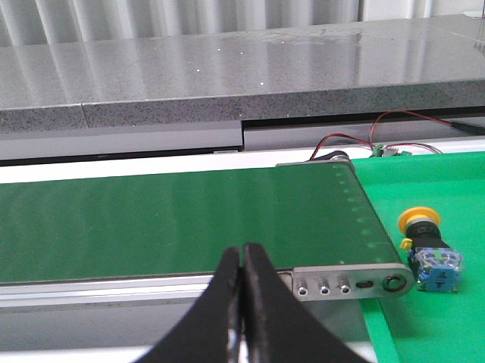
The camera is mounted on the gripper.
Compared with the green conveyor belt at <175, 222>, which side edge of the frame is the button at <431, 253> closer to, right or left? right
If you're looking at the button at <431, 253> in the image and want to look at the green conveyor belt at <175, 222> next, which way do you shift your gaze, left or right? left
